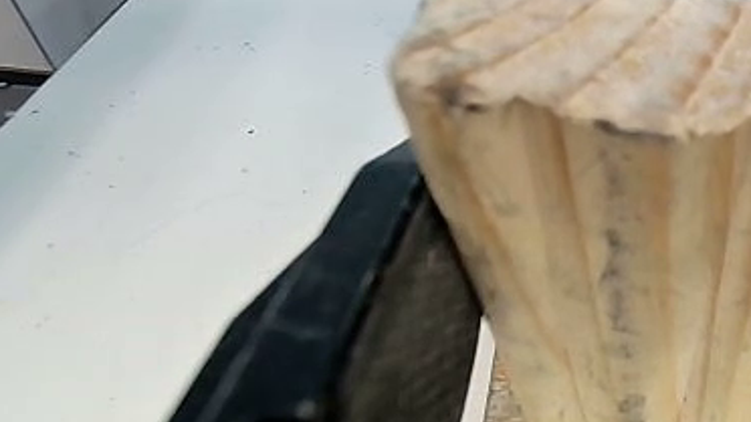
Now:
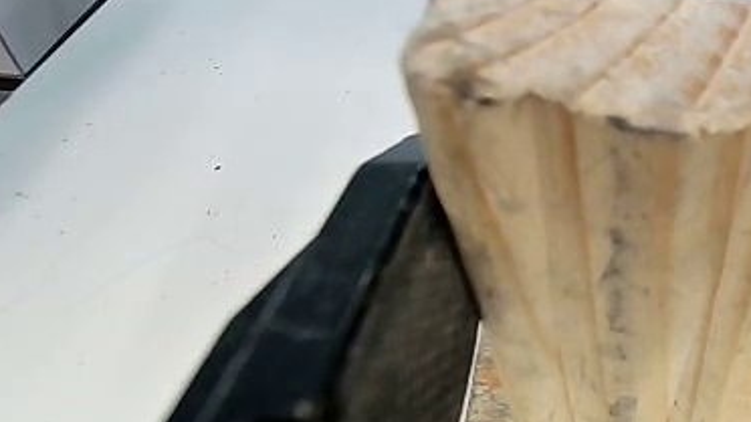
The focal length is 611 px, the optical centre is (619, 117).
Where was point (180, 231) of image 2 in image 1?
[218, 187]
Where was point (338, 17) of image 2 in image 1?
out of view
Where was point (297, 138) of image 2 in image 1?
[323, 107]
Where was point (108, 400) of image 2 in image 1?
[157, 330]
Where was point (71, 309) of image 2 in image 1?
[122, 253]
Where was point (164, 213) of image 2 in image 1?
[203, 171]
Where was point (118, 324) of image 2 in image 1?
[164, 266]
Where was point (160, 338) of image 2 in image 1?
[203, 278]
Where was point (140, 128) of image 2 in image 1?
[179, 98]
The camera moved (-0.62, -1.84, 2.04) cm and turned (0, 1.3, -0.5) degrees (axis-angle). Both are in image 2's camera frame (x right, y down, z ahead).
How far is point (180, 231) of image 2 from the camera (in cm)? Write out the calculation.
In image 1: (218, 187)
Lens distortion: small
Without the rotation = (218, 187) rotated by (0, -1.3, 0.5) degrees = (197, 184)
Shift in y = 184 − 231 = -47 px
Pixels from centre = 184 − 117 = 67 px
Depth = (focal length × move down − pixels from centre × move ahead) ÷ shift = (611 × (-1.84) − 67 × 2.04) ÷ (-47) = (-1124.24 − 136.68) ÷ (-47) = -1260.92 ÷ (-47) = 26.8 cm
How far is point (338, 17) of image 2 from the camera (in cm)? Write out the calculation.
In image 1: out of view, so can't triangulate
Depth by eye ≈ 42.1 cm
